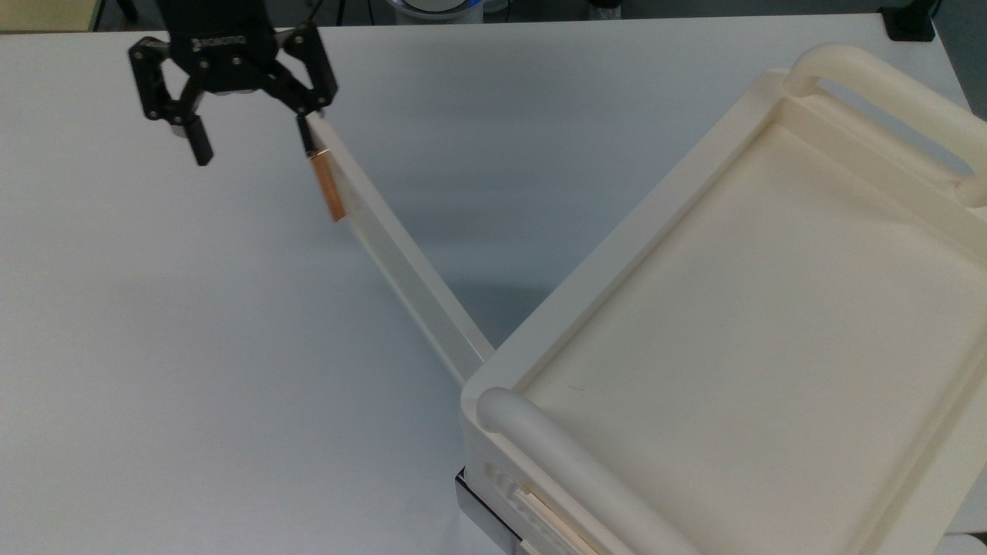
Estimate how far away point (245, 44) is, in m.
0.514
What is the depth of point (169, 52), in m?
0.520
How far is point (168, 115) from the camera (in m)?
0.553
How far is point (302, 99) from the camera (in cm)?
54.0
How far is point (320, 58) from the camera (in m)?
0.528
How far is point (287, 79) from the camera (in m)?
0.538
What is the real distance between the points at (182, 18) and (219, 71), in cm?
5.3
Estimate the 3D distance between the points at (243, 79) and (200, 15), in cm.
6.2
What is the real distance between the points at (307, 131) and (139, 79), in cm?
13.0
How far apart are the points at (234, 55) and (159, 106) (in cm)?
8.5
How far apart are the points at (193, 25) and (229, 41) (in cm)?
3.5
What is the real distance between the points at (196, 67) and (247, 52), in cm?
4.0
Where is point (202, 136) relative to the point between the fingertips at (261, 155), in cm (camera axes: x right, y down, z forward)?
-4.5, -1.4, -1.0
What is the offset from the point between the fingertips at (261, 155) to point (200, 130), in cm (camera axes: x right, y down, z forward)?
-4.6, -1.8, -1.2
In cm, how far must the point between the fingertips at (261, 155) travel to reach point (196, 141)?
5.1
